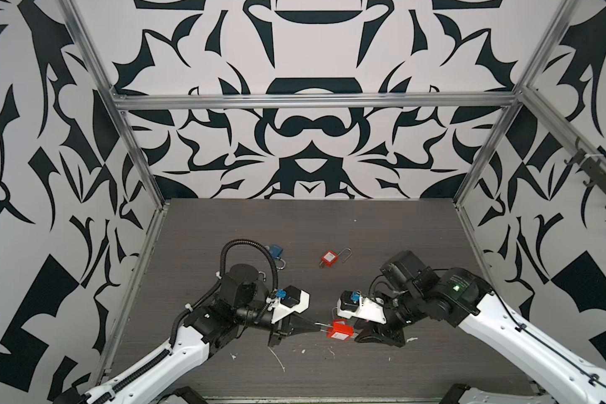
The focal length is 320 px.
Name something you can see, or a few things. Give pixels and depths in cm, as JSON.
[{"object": "blue padlock", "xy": [275, 251], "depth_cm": 107.8}, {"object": "aluminium frame crossbar", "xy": [501, 101], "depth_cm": 98.1}]
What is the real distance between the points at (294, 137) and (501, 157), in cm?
70.3
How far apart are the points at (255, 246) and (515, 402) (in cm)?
52.5
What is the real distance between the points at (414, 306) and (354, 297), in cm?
10.6
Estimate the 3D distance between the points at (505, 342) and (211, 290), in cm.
49.3
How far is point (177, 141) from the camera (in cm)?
108.5
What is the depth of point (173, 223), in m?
1.25
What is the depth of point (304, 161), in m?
1.16
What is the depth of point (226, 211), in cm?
122.8
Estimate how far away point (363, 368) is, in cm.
84.9
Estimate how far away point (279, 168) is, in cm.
118.7
